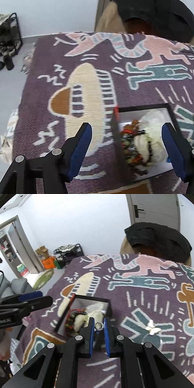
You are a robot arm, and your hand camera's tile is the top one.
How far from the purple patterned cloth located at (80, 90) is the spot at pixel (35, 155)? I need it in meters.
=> 0.164 meters.
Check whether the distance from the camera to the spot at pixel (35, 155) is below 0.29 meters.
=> Yes.
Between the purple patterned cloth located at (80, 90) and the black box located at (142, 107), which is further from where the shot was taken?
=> The purple patterned cloth.
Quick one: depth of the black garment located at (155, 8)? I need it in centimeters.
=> 50.6 centimeters.
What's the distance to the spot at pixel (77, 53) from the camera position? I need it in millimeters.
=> 370 millimeters.
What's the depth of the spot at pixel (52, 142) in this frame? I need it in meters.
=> 0.225 meters.
